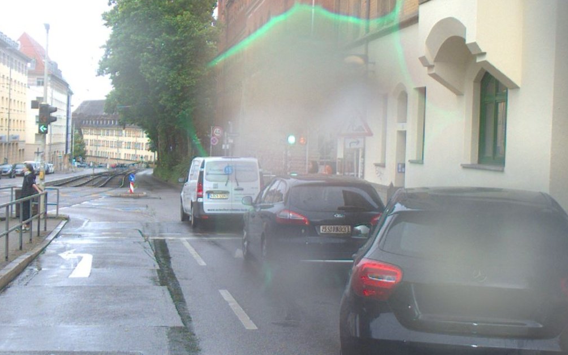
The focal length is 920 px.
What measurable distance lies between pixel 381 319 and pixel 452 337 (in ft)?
1.41

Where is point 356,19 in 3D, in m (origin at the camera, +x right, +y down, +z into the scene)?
(2.36, -4.94, 30.18)

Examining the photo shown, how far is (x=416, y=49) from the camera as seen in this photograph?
23.2m

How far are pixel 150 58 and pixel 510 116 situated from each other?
60.7m

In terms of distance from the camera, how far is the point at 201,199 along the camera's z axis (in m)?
23.3

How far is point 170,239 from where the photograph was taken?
794 inches

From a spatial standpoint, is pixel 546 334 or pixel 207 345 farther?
pixel 207 345

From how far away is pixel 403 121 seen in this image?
988 inches

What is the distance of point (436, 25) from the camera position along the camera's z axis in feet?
61.6

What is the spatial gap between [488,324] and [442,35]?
13.8m

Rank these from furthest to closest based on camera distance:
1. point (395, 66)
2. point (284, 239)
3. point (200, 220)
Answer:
point (395, 66) → point (200, 220) → point (284, 239)

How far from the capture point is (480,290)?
18.3 ft

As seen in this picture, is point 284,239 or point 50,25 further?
point 50,25

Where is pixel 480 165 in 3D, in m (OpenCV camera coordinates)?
(3.89, -0.23, 18.50)

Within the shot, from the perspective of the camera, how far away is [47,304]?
10.3m

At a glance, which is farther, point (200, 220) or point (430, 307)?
point (200, 220)

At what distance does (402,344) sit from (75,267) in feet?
31.8

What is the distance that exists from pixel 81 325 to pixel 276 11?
4530 centimetres

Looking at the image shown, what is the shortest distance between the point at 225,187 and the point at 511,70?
9.00m

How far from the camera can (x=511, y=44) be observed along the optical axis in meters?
16.6

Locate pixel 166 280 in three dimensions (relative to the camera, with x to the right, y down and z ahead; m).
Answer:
(-1.65, 1.39, 12.79)

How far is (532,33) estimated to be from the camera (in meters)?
16.3

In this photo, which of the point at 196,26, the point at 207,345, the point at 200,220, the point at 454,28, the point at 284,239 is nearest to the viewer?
the point at 207,345
